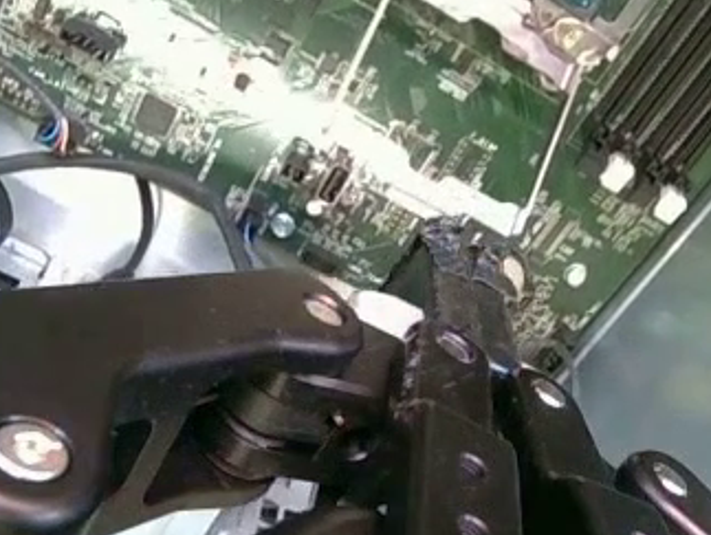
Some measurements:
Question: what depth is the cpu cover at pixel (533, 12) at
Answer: 0.26 meters from the camera.

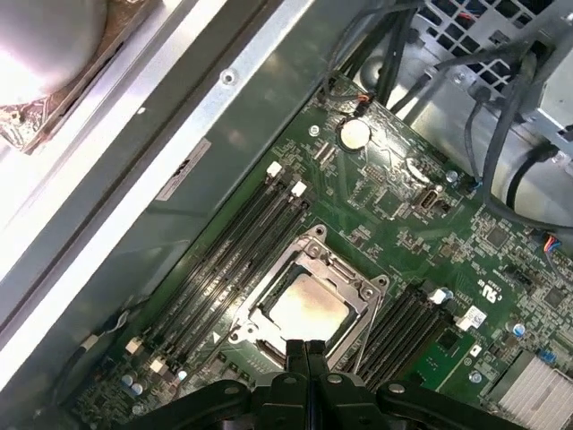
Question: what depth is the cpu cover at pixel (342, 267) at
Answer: 0.24 meters from the camera.

